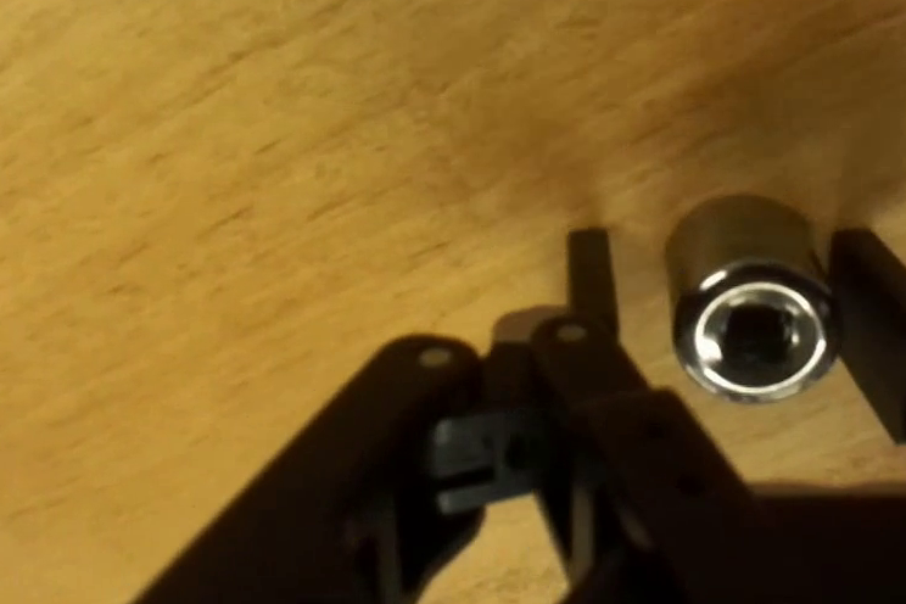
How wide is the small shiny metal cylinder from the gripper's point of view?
1.0 inches

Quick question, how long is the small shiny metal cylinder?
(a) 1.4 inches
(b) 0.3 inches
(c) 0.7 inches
(a)

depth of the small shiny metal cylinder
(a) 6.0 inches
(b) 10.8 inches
(a)

